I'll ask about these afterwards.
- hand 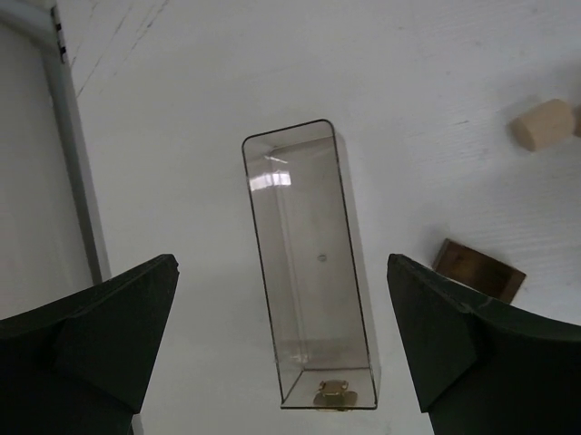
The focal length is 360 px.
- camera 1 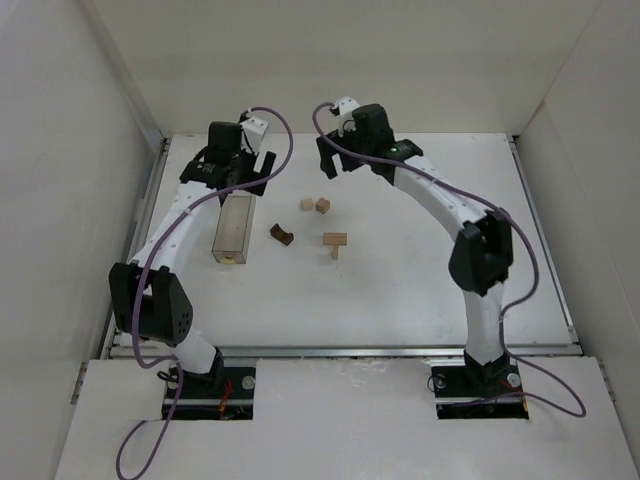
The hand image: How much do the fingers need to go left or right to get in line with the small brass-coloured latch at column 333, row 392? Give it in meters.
right by 0.041 meters

